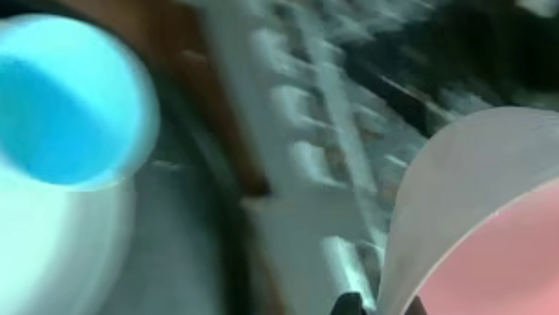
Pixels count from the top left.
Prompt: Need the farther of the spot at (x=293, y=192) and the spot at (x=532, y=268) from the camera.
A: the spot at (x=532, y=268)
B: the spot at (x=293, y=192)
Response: B

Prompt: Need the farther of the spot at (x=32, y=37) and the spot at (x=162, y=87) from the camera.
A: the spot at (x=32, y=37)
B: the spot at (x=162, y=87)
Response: B

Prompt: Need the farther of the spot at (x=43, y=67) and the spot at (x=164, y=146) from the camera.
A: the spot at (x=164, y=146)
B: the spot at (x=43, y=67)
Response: A

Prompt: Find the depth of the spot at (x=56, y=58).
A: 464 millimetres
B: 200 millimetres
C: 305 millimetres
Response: C

